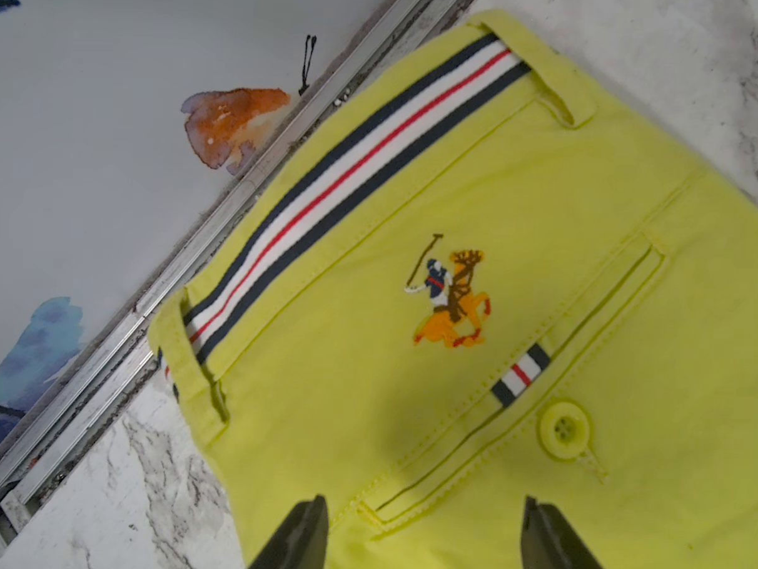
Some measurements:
Input: Is the embroidered emblem at [447, 295] located more than 3 centimetres to one side of the gripper's pointing line?
(A) No
(B) Yes
Output: A
Input: Name the horizontal side of the striped waistband at [365, 158], as seen in the picture, where the gripper is.
(A) left
(B) right
Output: B
Input: In which vertical direction within the image would the gripper move toward the striped waistband at [365, 158]?
(A) up
(B) down
Output: A
